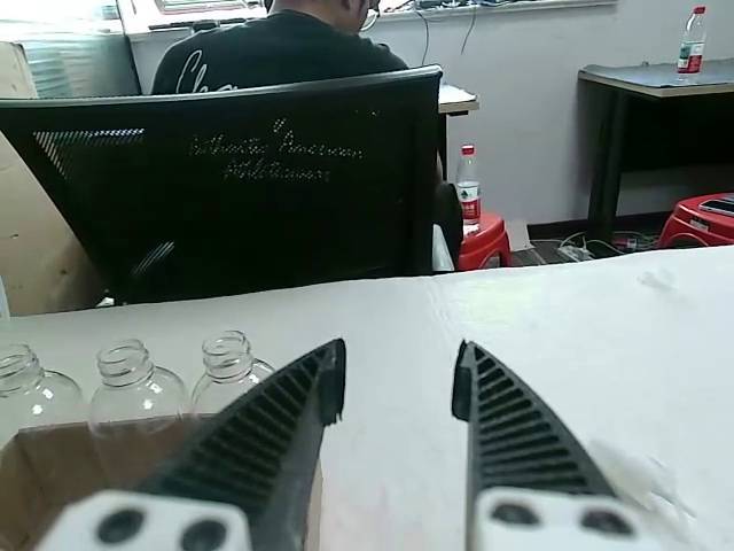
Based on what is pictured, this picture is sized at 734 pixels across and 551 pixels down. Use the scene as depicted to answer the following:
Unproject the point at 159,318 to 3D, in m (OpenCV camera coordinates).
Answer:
(-0.192, 0.049, 0.499)

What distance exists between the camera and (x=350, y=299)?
0.50 meters

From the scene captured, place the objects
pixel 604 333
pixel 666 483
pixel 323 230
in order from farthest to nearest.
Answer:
pixel 323 230
pixel 604 333
pixel 666 483

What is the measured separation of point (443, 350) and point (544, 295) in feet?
0.42

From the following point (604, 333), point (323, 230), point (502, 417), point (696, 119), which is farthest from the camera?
point (696, 119)

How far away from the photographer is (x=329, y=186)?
584 millimetres

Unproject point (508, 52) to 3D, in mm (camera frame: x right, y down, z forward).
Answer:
(503, -728, 1773)

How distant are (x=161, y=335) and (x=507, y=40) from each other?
5.468ft

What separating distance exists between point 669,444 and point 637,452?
0.072ft

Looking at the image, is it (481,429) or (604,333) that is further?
(604,333)

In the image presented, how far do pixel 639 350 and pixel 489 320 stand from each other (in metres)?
0.12

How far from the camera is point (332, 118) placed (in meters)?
0.54

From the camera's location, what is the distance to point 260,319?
48.2 cm

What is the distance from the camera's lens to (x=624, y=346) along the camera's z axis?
15.93 inches

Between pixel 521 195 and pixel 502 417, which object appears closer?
pixel 502 417

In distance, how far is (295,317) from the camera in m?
0.48

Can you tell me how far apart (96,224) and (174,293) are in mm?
121

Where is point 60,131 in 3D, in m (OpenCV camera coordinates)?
(-0.309, -0.139, 0.538)

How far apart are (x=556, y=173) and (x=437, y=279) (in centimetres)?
165.7

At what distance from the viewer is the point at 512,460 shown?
0.329ft

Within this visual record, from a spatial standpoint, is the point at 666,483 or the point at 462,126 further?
the point at 462,126

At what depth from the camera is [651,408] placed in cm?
34.4

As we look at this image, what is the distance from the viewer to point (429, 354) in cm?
41.2
